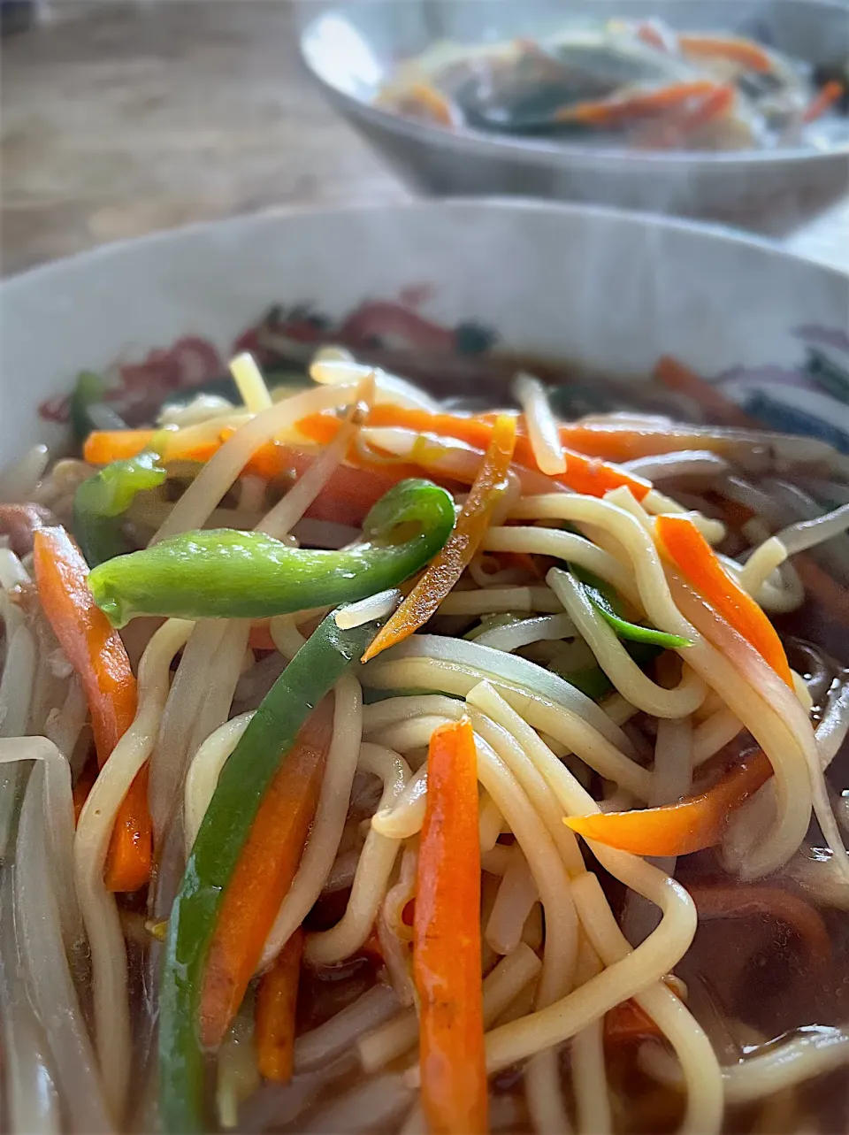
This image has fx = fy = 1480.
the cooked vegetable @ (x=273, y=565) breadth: 0.008 metres
